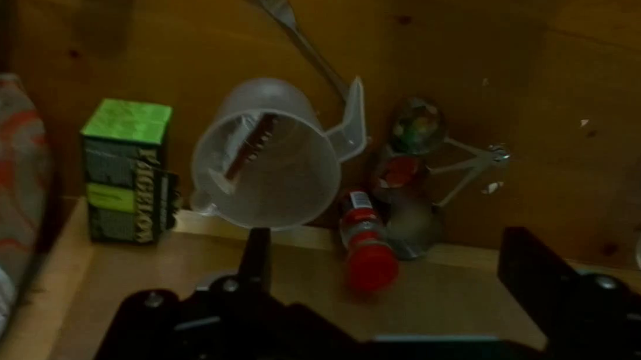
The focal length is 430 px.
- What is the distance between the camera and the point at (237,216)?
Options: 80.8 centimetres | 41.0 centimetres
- 41.0 centimetres
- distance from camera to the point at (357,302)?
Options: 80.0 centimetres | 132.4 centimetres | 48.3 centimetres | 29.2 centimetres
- 48.3 centimetres
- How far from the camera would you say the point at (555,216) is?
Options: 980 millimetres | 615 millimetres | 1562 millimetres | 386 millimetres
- 615 millimetres
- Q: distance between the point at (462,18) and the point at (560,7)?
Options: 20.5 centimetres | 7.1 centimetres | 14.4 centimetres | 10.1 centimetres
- 10.1 centimetres
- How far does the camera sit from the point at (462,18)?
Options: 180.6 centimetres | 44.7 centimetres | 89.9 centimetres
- 44.7 centimetres
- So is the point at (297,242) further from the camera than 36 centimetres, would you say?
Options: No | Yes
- Yes
